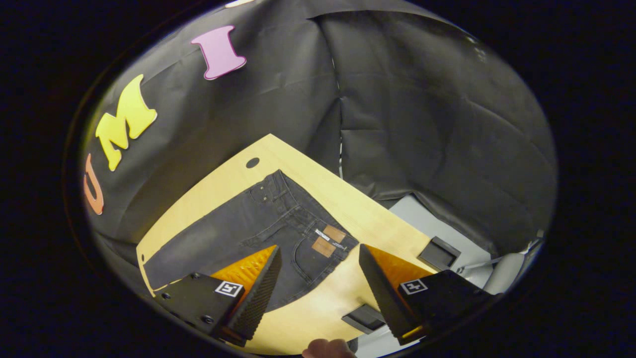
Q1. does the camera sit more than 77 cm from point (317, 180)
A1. no

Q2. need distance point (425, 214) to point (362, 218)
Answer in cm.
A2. 94.5 cm

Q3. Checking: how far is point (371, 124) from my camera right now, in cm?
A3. 74.7 cm

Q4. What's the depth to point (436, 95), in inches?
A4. 17.0 in

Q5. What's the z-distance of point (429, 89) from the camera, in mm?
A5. 431 mm

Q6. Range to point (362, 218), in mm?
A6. 249 mm

